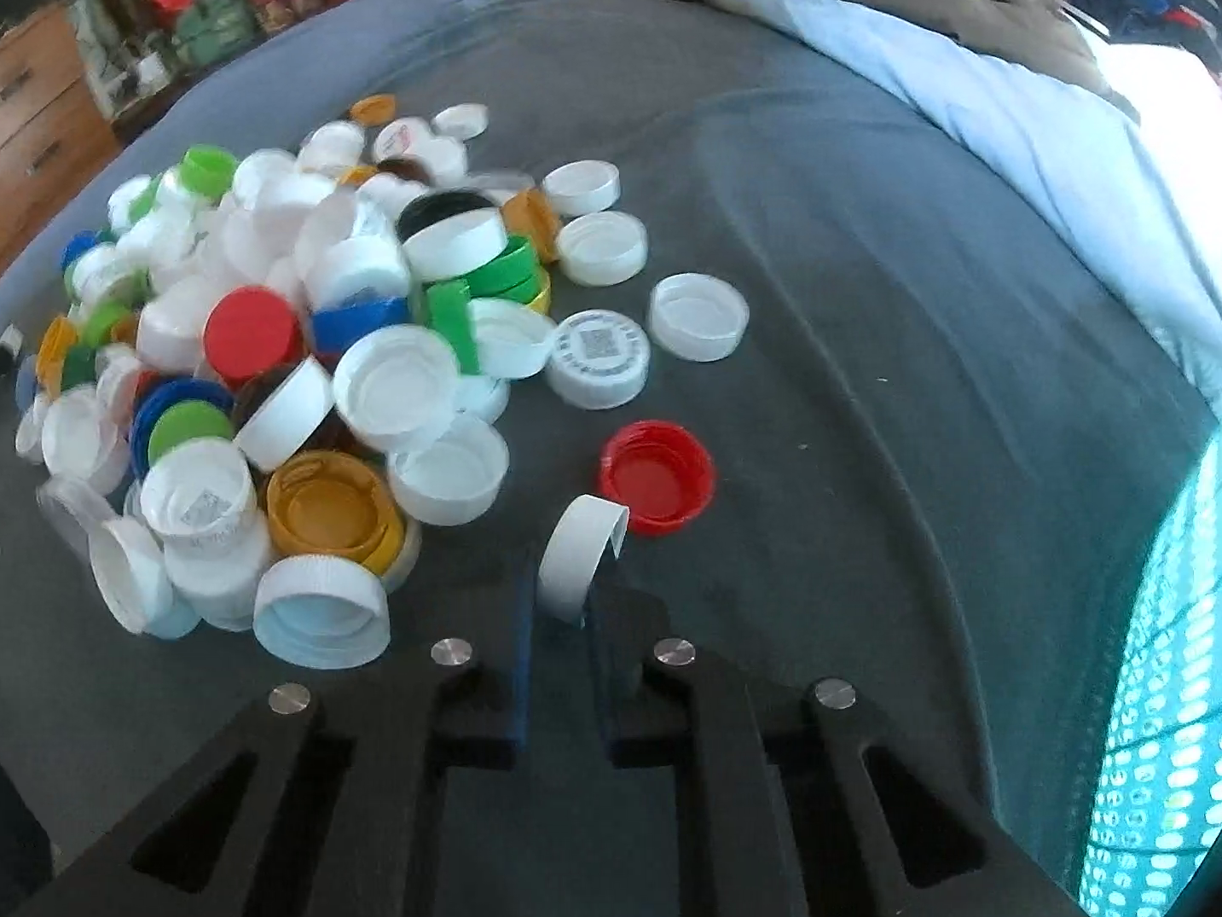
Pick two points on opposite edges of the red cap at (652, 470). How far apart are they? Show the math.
True span ≈ 3.1 cm
Edges: (618, 431), (694, 520)
Span in the image = √((694 - 618)² + (520 - 431)²) = 117 px
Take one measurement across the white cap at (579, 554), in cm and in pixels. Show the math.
True span ≈ 2.8 cm
Edges: (548, 612), (609, 500)
Span in the image = √((609 - 548)² + (612 - 500)²) = 128 px
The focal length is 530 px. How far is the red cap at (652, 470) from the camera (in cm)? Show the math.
Depth = focal length · true span / span in the image = 530 · 3.1 / 117 = 14.0 cm
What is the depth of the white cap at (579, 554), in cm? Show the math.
Depth = focal length · true span / span in the image = 530 · 2.8 / 128 = 11.6 cm
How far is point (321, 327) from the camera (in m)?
0.13
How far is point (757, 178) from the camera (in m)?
0.23
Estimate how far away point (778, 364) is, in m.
0.16
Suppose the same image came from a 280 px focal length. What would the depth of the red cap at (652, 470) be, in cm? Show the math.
Depth = focal length · true span / span in the image = 280 · 3.1 / 117 = 7.4 cm
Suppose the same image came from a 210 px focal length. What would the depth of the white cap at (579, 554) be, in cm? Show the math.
Depth = focal length · true span / span in the image = 210 · 2.8 / 128 = 4.6 cm
